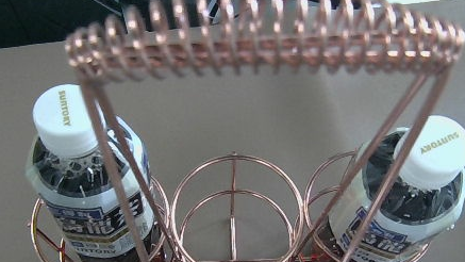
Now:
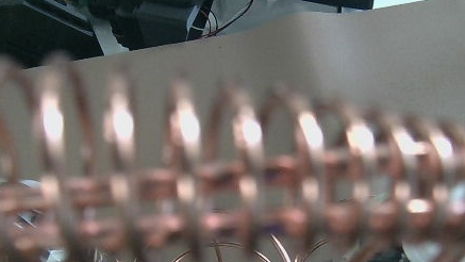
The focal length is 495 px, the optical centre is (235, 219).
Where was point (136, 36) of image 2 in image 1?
hidden
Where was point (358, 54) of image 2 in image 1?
hidden
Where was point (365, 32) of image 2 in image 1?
hidden
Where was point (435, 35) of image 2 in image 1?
hidden
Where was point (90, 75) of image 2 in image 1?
hidden
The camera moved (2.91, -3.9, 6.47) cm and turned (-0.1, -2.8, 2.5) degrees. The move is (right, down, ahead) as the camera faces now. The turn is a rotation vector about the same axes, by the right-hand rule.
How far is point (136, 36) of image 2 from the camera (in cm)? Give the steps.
In image 1: hidden, so can't triangulate
Depth by eye ≈ 50.1 cm
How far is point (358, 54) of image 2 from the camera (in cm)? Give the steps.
In image 1: hidden, so can't triangulate
Depth by eye ≈ 44.0 cm
